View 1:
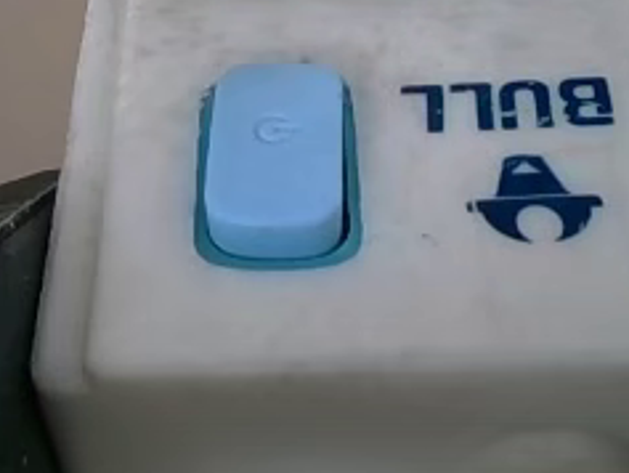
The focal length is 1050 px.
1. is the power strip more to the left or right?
right
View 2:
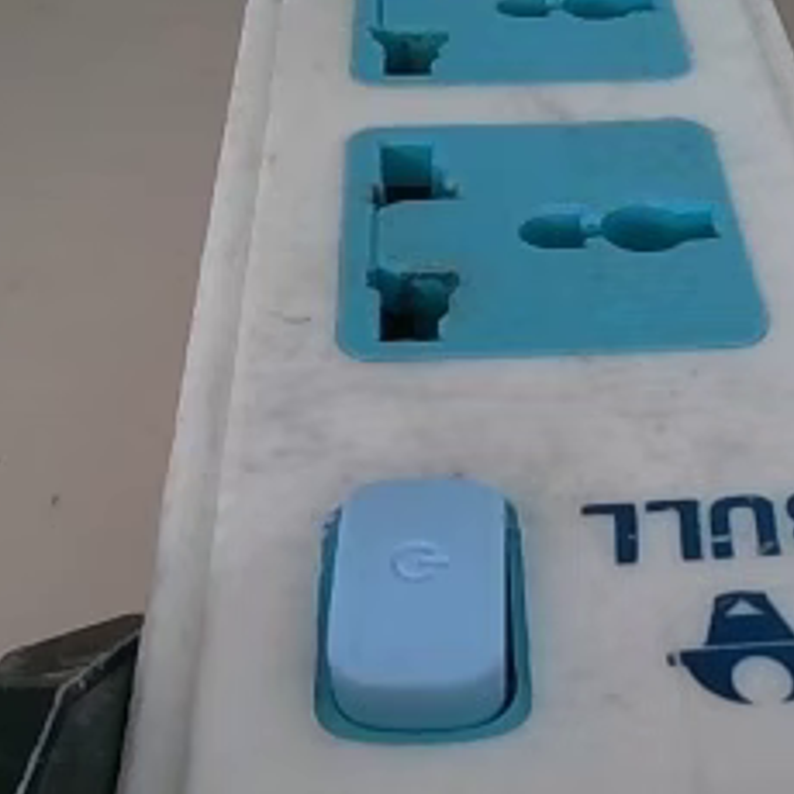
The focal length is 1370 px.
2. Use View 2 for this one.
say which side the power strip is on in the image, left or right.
right
